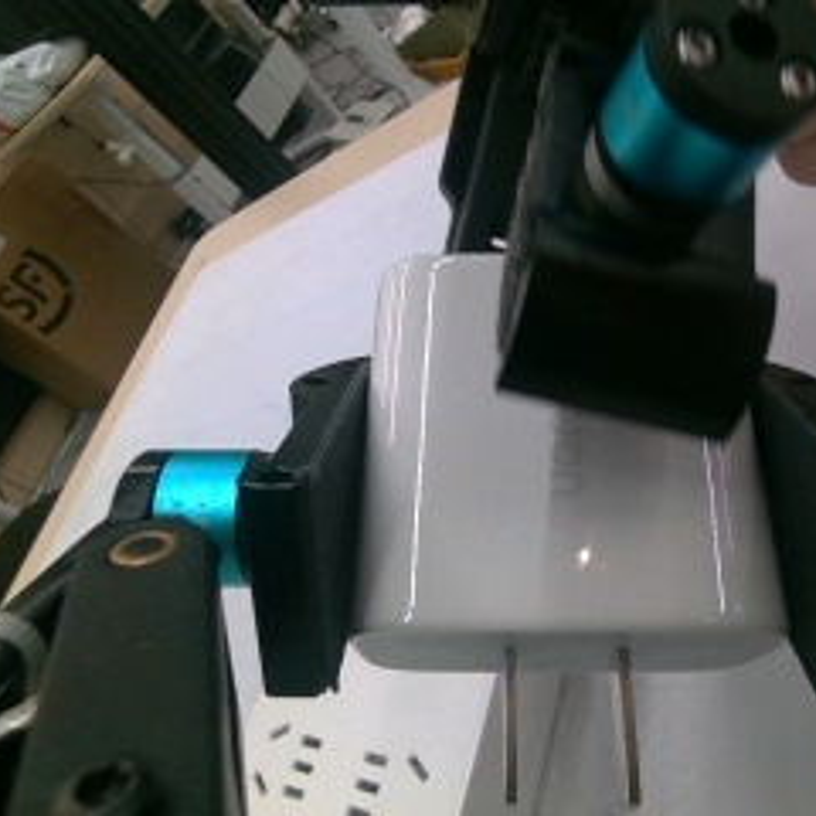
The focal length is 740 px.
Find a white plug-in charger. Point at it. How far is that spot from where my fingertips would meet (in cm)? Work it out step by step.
Where the fingertips would meet: pixel (549, 457), depth: about 11.4 cm
White plug-in charger: pixel (569, 532), depth: about 7.7 cm
Forward = object depth - fingertip depth = 7.7 - 11.4 = -3.7 cm
Right of the fingertips: about -0.1 cm
Down from the fingertips: about 0.6 cm
Total distance = sqrt(forward^2 + right^2 + down^2) = sqrt((-3.7)^2 + (-0.1)^2 + 0.6^2) = 3.7 cm
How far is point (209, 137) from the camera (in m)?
1.35
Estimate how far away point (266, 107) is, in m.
2.51
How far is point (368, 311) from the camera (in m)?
0.39
